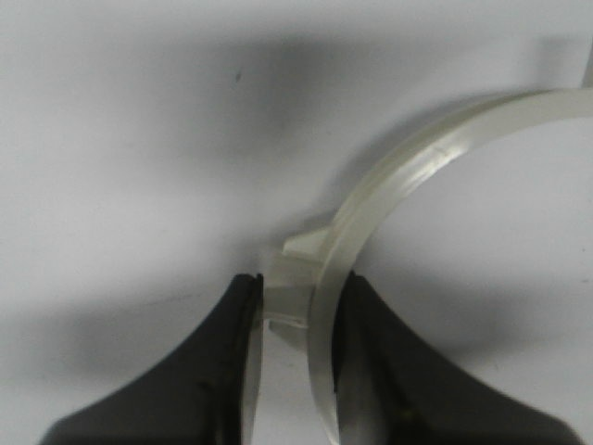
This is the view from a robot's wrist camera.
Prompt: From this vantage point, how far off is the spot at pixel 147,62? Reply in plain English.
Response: About 0.117 m from the camera.

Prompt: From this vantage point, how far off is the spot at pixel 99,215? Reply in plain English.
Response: About 0.121 m from the camera.

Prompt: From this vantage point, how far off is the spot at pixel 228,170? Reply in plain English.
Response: About 0.123 m from the camera.

